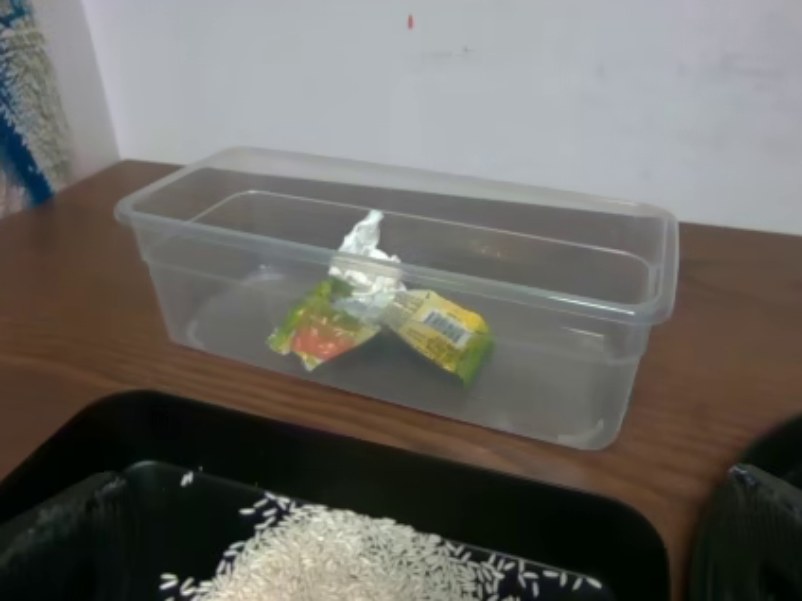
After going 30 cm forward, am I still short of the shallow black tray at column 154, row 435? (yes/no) no
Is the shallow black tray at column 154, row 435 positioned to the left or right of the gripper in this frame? Left, judging by the image.
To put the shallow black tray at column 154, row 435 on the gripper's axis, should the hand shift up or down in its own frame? It's down in the gripper's frame.
